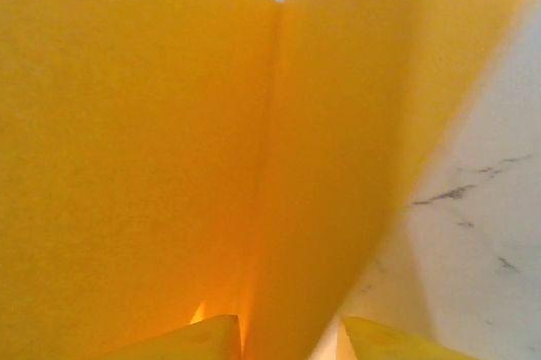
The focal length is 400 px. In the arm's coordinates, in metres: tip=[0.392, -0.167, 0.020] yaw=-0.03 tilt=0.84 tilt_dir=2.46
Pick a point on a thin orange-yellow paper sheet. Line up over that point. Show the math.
Thin orange-yellow paper sheet: at (115, 155)
Spot straight below the gripper: (319, 326)
Error right in the image ≈ -0.016 m
Error up in the image ≈ 0.043 m
Image right, in the arm's axes = (cos(yaw), sin(yaw)) = (cos(-0.03), sin(-0.03)) = (1.000, -0.030)
Image up, in the arm's axes = (-sin(yaw), cos(yaw)) = (0.030, 1.000)
Move = error right × image right + error up × image up = -0.016 × (1.000, -0.030) + 0.043 × (0.030, 1.000) = (-0.015, 0.043) m
Goal = tip + move = (0.392, -0.167) + (-0.015, 0.043) = (0.377, -0.124) m
Distance to move = √((-0.015)² + 0.043²) = 0.046 m
Lined up before the move (within 0.02 m)? 0.046 ≥ 0.02, so no
